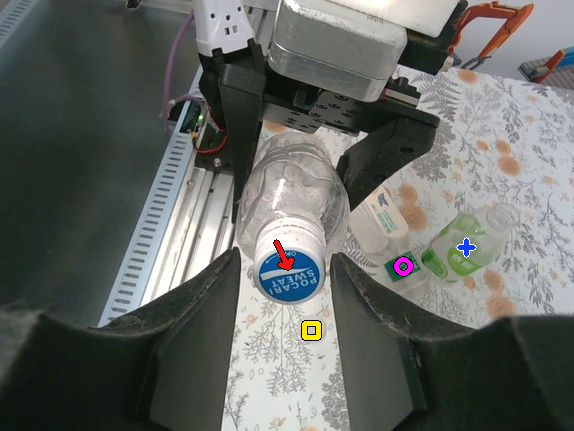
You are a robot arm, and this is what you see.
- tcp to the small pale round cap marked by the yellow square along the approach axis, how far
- approximately 9.3 cm
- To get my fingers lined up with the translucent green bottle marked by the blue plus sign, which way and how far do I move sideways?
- 20.2 cm to the right
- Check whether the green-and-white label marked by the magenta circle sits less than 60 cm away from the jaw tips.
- yes
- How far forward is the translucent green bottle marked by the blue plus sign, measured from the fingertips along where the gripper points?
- approximately 14.7 cm
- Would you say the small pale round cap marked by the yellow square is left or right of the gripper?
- right
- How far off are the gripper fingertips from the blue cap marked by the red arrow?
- approximately 1.1 cm
